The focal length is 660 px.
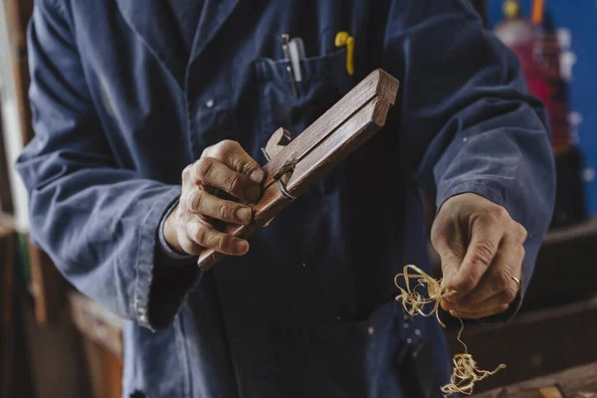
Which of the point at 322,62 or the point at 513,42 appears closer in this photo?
the point at 322,62

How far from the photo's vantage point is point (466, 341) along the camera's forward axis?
1902 mm

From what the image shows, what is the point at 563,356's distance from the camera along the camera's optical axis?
205 centimetres

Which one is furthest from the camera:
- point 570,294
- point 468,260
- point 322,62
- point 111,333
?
point 570,294

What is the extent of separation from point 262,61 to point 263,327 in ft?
1.17

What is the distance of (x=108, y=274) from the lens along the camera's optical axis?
893 millimetres

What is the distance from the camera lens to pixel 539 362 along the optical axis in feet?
6.66

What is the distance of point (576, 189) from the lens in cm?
224

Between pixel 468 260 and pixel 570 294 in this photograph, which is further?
pixel 570 294

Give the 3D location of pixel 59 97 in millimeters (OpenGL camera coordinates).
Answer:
(-365, 156, -1001)

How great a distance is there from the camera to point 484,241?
635mm

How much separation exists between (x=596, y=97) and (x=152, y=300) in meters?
1.94

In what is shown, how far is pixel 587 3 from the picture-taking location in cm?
223

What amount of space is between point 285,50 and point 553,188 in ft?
1.32

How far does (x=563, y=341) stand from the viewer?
81.3 inches

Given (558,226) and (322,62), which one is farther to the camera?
(558,226)

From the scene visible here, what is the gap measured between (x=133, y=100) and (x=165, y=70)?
2.8 inches

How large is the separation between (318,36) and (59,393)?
71.9 inches

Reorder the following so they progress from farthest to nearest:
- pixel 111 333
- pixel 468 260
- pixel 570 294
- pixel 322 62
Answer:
pixel 570 294 > pixel 111 333 > pixel 322 62 > pixel 468 260

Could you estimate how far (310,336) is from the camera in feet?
2.74

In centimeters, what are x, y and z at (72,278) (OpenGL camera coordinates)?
(-34, -12, -98)

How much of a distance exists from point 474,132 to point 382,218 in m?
0.18

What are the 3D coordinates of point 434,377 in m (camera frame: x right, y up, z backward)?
(0.19, -0.25, -0.93)
